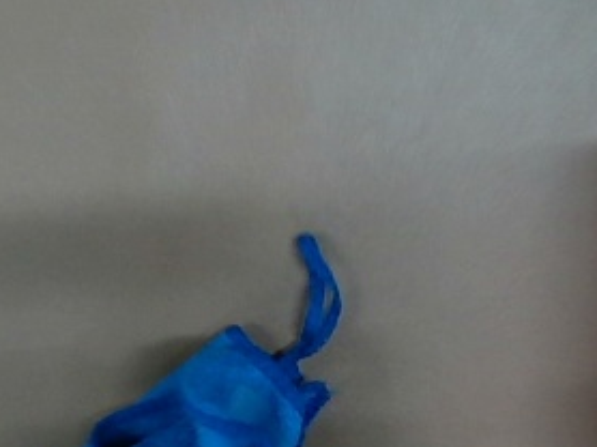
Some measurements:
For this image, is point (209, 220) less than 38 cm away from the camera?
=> yes
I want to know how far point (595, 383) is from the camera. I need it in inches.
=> Approximately 11.7 in.
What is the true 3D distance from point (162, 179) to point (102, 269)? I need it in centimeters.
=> The distance is about 3.8 cm.
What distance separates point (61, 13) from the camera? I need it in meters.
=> I'd say 0.283 m.
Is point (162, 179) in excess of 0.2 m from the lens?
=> yes
